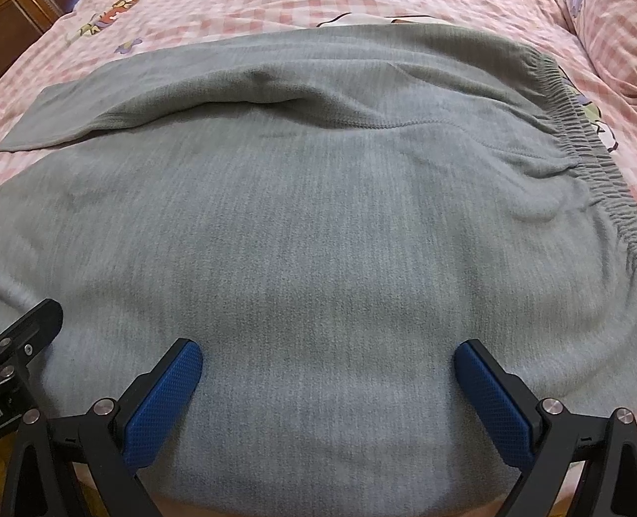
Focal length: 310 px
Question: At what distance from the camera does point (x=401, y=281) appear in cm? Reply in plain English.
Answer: The range from the camera to point (x=401, y=281) is 10.8 cm.

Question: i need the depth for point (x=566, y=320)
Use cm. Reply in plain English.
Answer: In this image, the depth of point (x=566, y=320) is roughly 9.6 cm.

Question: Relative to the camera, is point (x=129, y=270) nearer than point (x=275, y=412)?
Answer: no

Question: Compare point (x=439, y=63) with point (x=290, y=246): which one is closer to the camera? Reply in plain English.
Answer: From the camera's viewpoint, the closer of point (x=439, y=63) and point (x=290, y=246) is point (x=290, y=246).

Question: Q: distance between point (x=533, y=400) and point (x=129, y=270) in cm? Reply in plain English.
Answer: The distance separating point (x=533, y=400) and point (x=129, y=270) is roughly 15.3 cm.

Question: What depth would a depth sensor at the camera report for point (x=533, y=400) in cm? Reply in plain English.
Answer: Point (x=533, y=400) lies at roughly 6.3 cm from the camera.

